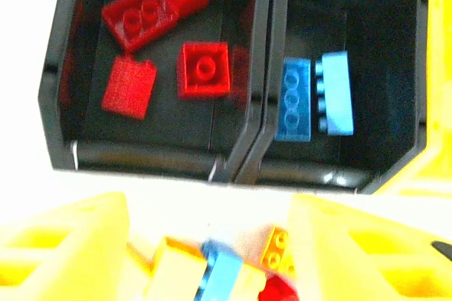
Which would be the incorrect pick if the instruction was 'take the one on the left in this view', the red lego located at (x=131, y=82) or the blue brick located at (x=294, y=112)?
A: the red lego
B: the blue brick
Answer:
B: the blue brick
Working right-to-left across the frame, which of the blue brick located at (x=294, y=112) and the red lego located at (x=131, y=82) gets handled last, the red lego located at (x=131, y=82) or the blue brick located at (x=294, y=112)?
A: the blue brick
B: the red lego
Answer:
B: the red lego
